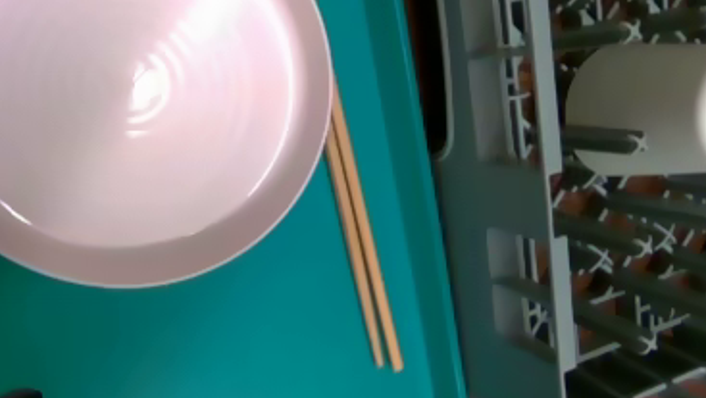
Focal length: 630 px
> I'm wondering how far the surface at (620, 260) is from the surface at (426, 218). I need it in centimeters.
Around 15.1 centimeters
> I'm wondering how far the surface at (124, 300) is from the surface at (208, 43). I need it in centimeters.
Around 13.3 centimeters
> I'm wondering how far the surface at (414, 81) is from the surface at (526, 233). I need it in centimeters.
Around 10.1 centimeters
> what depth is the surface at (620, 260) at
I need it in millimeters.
Around 412 millimeters
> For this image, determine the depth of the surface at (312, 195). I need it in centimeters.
Around 33.7 centimeters
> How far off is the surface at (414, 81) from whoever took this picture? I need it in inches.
Around 13.1 inches
